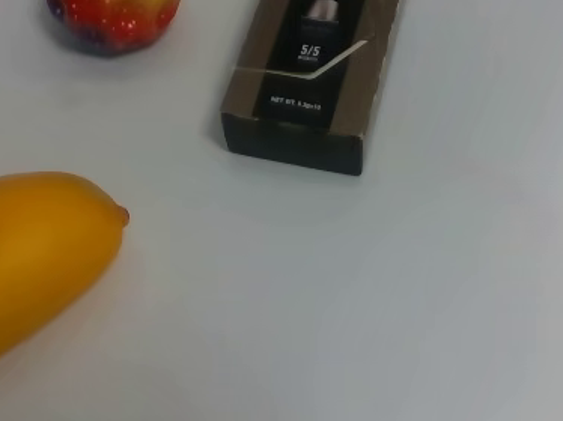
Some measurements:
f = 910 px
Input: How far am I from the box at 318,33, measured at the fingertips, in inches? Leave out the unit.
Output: 13.5
